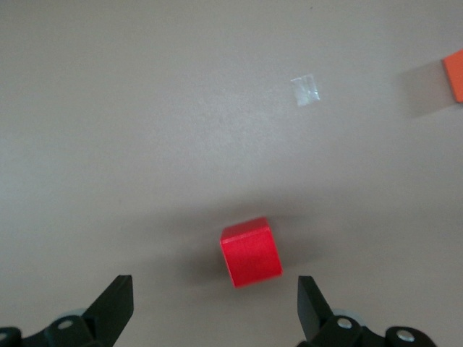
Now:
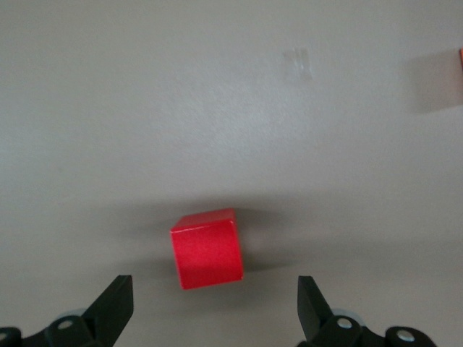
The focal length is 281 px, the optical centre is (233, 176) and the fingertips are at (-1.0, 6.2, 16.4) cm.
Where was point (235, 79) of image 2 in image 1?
[254, 109]
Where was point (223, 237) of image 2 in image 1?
[263, 243]
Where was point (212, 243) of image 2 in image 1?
[254, 249]
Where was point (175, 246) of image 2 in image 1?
[225, 253]
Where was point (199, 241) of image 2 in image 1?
[244, 248]
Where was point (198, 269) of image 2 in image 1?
[245, 270]
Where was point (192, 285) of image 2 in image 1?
[242, 283]
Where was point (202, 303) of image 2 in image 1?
[249, 299]
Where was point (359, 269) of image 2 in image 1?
[378, 256]
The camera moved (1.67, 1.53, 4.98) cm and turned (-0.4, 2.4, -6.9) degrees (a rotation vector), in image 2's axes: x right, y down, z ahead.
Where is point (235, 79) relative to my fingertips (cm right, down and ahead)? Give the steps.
Same point in image 1: (254, 109)
Lens distortion: small
With the camera's turn undone = (254, 109) rotated by (0.4, -2.4, 6.9) degrees = (250, 109)
Parallax in y = 109 − 79 = 30 px
Pixels from centre = 109 − 176 = -67 px
Depth = (focal length × move down − pixels from centre × move ahead) ÷ parallax = (281 × 1.53 − (-67) × 4.98) ÷ 30 = (429.93 − (-333.66)) ÷ 30 = 763.59 ÷ 30 = 25.5 cm
Right of the camera = (x − centre x) × depth ÷ focal length = (235 − 233) × 25.5 ÷ 281 = 0.2 cm
Down from the camera = (y − centre y) × depth ÷ focal length = (79 − 176) × 25.5 ÷ 281 = -8.8 cm
From the fingertips = (right, down, depth) − fingertips = (0.2, -8.8, 25.5) − (-1.0, 6.2, 16.4) = (1.2, -15.0, 9.1) cm
Is that point where the fingertips would close? no
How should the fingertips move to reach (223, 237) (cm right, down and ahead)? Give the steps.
Same point in image 1: (263, 243)
Lens distortion: small
With the camera's turn undone = (263, 243) rotated by (0.4, -2.4, 6.9) degrees = (243, 243)
Parallax in x = 243 − 223 = 20 px
Pixels from centre = 243 − 233 = 10 px
Depth = (focal length × move right − pixels from centre × move ahead) ÷ parallax = (281 × 1.67 − 10 × 4.98) ÷ 20 = (469.27 − 49.8) ÷ 20 = 419.47 ÷ 20 = 21.0 cm
Right of the camera = (x − centre x) × depth ÷ focal length = (223 − 233) × 21.0 ÷ 281 = -0.7 cm
Down from the camera = (y − centre y) × depth ÷ focal length = (237 − 176) × 21.0 ÷ 281 = 4.6 cm
From the fingertips = (right, down, depth) − fingertips = (-0.7, 4.6, 21.0) − (-1.0, 6.2, 16.4) = (0.3, -1.6, 4.6) cm
Is that point where the fingertips would close? no
